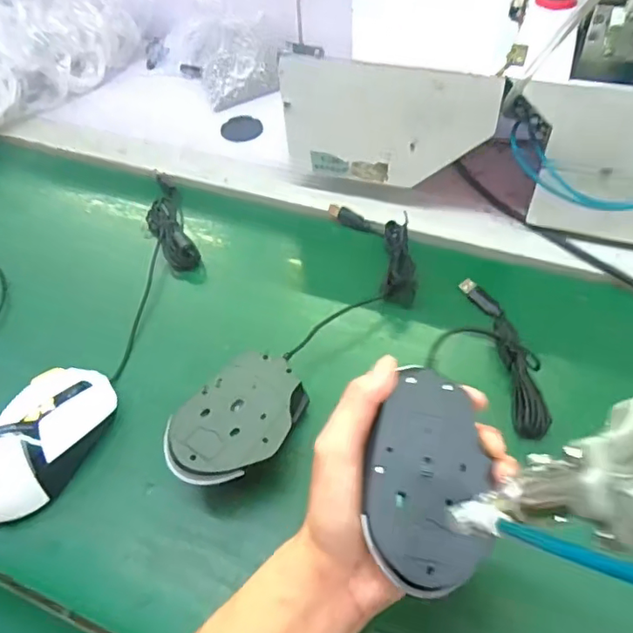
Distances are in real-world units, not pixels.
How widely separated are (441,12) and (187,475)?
548 millimetres

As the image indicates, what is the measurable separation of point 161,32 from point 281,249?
0.48 meters

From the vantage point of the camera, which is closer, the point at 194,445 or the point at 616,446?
the point at 616,446

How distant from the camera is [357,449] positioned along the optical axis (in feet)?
0.98

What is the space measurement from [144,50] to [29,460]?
2.114 feet

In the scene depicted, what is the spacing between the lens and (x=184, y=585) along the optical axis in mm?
387

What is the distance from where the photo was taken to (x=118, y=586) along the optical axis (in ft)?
1.27

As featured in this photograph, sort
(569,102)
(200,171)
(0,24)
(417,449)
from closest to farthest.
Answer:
(417,449) → (569,102) → (200,171) → (0,24)

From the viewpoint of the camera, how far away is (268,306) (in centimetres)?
52.5

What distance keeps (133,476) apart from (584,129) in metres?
0.44

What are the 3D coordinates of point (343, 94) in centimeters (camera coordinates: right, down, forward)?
(2.5, -20.2, 50.9)

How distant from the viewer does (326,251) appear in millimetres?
551

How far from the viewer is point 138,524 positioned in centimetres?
39.9

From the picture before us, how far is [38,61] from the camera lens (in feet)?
2.35

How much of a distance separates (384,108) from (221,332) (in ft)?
0.82

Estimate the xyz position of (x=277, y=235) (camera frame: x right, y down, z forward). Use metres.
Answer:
(-0.039, -0.082, 0.565)

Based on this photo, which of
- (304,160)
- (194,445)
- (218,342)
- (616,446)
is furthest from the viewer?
(304,160)

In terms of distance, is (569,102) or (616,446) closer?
(616,446)

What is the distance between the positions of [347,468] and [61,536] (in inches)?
9.16

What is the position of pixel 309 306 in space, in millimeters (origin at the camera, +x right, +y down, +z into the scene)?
(-7, -9, 529)

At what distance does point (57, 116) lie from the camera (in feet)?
2.35

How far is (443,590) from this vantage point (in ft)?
0.91

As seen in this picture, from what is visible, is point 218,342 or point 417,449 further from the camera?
point 218,342
